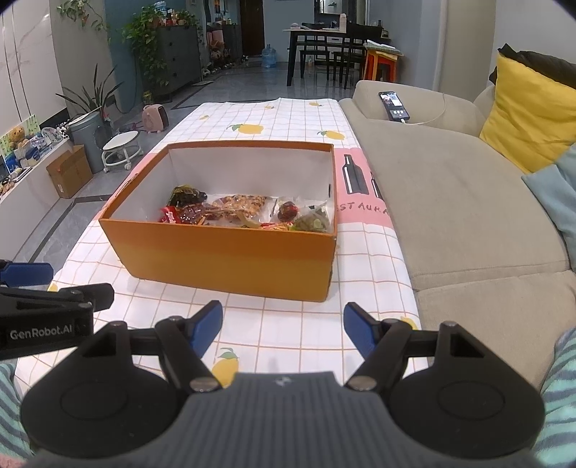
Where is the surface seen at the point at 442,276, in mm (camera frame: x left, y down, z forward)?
(-251, 53, 373)

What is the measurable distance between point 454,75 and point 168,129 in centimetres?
262.2

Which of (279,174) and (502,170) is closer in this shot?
(279,174)

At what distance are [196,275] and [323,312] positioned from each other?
16.5 cm

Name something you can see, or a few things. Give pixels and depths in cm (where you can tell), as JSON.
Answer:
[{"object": "yellow cushion", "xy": [529, 112]}, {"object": "grey sofa", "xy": [450, 202], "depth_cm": 48.4}]

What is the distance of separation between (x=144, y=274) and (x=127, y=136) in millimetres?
1537

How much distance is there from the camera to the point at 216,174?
46.5cm

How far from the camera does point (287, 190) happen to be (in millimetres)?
469

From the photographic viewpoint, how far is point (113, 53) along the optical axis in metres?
1.760

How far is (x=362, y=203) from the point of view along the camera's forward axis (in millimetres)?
471

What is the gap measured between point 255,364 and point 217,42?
5667 millimetres

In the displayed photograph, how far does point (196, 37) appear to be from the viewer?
2.857 meters

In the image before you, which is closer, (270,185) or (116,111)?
(270,185)

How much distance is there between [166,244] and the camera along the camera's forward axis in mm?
292

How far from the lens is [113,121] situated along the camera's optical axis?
2066mm

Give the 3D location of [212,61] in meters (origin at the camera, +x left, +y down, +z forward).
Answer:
(1.309, -3.306, 4.009)

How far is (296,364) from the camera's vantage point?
27.5 cm

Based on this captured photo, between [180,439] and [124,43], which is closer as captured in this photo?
[180,439]
